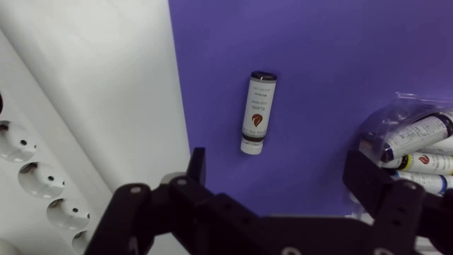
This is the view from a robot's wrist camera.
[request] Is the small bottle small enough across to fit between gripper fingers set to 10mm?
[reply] no
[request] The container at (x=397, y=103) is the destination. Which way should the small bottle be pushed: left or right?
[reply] right
